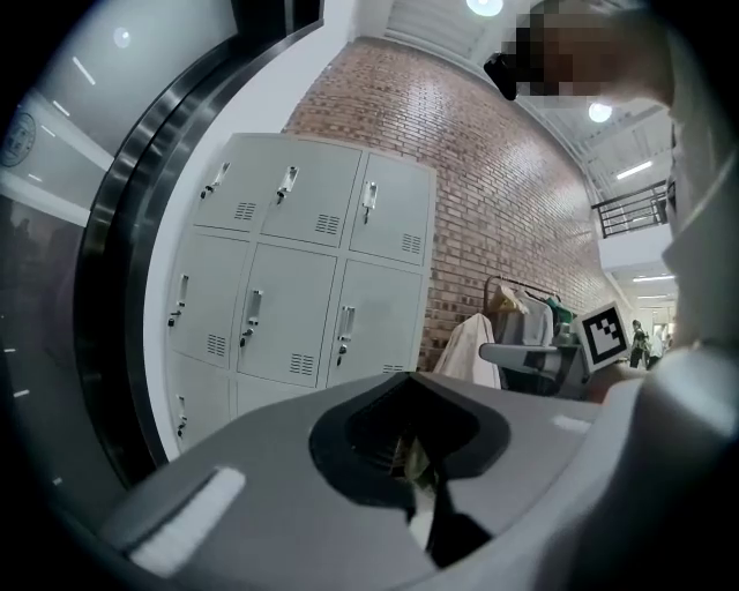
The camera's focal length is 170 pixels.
The scene depth at point (461, 165) is 1048 millimeters.
The actual distance between point (209, 324) and the lockers at (289, 277) is close to 291 millimeters.
Of the two, the lockers at (289, 277) and point (492, 262), the one nearest the camera is the lockers at (289, 277).
The nearer to the camera, of point (209, 324) and point (365, 185), is point (209, 324).
The distance from the camera to point (365, 296) is 504 millimeters.
The scene depth at point (210, 309) is 405 millimeters.
Point (393, 232) sits 539 millimeters from the camera.
